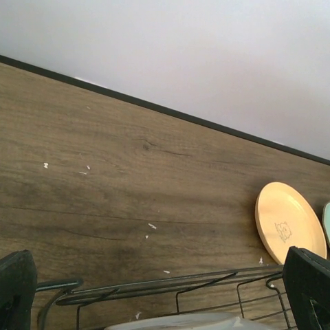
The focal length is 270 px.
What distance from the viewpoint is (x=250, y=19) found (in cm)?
42.6

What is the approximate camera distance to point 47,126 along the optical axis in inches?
15.97

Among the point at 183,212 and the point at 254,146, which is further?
the point at 254,146

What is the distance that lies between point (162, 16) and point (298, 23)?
0.734 feet

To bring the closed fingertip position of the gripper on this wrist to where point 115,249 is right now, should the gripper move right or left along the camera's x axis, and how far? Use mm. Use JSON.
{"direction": "left", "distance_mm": 68}

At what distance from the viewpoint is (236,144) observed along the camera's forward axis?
0.634m

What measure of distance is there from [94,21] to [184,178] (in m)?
0.298

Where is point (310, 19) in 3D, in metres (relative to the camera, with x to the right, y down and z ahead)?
(0.234, -0.234, 0.437)

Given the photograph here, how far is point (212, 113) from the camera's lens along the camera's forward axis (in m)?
0.630

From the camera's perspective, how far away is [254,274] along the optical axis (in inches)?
18.82

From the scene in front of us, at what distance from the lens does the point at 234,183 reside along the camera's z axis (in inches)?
22.42

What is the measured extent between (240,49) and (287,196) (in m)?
0.342

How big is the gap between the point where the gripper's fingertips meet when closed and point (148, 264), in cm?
31.6

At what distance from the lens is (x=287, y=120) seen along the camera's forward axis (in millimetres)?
682

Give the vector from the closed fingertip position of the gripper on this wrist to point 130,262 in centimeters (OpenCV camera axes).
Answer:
(-4.7, 10.3, 28.2)

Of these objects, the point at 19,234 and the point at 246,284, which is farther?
the point at 246,284

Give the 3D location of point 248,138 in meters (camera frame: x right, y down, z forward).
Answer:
(0.214, -0.068, 0.701)

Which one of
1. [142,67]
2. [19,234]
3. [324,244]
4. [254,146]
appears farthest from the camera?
[254,146]

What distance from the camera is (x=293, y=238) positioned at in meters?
0.580

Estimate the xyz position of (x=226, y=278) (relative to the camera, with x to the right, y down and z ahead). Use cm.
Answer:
(10.3, 19.0, 44.9)

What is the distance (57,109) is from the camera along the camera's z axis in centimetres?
42.8

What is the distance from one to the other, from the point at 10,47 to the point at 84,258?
0.356 meters

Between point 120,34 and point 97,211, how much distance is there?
0.923ft

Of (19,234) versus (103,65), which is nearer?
(19,234)

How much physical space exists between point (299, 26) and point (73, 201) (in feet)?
1.483

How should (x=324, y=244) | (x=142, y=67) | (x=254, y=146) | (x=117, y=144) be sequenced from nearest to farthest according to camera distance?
(x=117, y=144)
(x=142, y=67)
(x=324, y=244)
(x=254, y=146)

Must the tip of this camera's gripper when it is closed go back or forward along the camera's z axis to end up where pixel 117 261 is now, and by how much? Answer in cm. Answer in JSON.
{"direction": "forward", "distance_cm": 27.4}
